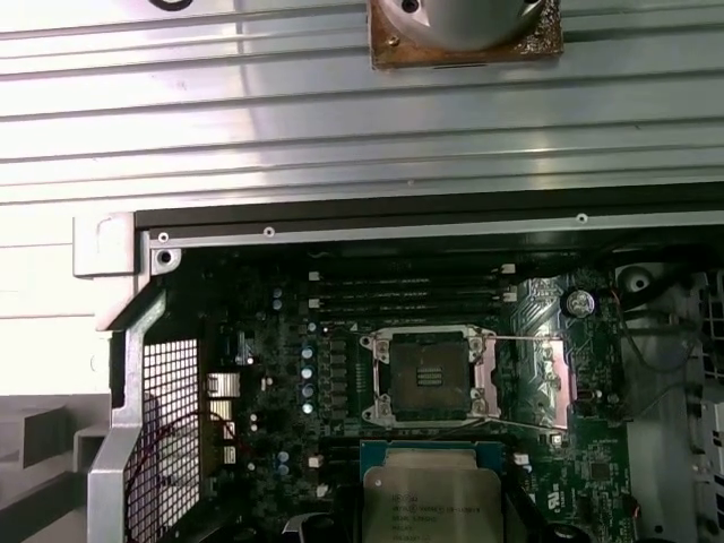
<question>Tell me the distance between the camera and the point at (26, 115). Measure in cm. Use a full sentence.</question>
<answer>From the lens, the point at (26, 115) is about 38.9 cm away.</answer>
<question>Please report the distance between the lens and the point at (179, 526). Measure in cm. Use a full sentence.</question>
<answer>The range from the camera to the point at (179, 526) is 27.0 cm.</answer>
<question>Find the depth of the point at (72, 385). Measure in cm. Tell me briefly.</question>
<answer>The point at (72, 385) sits 37.3 cm from the camera.</answer>
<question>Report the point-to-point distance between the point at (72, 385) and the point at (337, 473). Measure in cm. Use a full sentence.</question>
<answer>Going straight from the point at (72, 385) to the point at (337, 473) covers 23.5 cm.</answer>
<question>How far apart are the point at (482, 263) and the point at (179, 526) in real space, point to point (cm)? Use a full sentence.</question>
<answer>Measured in 3D, the distance from the point at (482, 263) to the point at (179, 526) is 26.3 cm.</answer>
